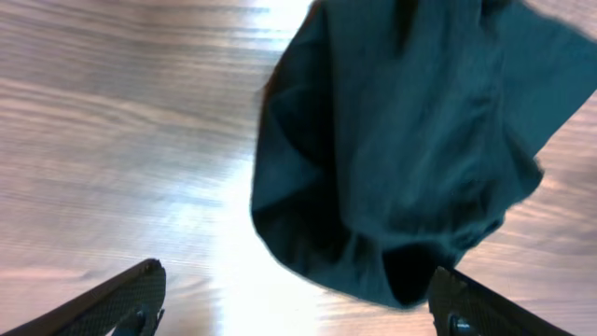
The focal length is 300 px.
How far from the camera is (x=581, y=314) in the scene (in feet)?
1.384

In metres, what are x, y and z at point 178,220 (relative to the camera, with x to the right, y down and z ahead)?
(-0.104, 0.044, 0.257)

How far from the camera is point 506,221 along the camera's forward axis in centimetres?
31.6

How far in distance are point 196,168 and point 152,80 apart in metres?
0.070

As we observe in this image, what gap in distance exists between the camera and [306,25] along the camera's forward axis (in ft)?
0.659

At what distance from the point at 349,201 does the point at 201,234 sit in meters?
0.154

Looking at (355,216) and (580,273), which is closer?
(355,216)

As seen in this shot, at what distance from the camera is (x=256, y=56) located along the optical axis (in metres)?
0.205

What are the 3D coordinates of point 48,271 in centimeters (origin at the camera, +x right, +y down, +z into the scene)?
(-22.0, 8.9, 26.1)

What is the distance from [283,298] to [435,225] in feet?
0.672

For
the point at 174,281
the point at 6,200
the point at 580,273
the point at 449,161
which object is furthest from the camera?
the point at 580,273

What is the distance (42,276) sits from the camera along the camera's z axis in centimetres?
26.3

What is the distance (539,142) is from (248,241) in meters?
0.251

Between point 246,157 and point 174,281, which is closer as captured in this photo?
point 246,157

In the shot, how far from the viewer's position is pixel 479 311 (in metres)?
0.070

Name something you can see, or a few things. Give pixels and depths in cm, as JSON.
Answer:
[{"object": "dark cloth", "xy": [392, 148], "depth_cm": 16.4}]

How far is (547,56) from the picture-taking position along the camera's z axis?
0.660 feet

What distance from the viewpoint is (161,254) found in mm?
270
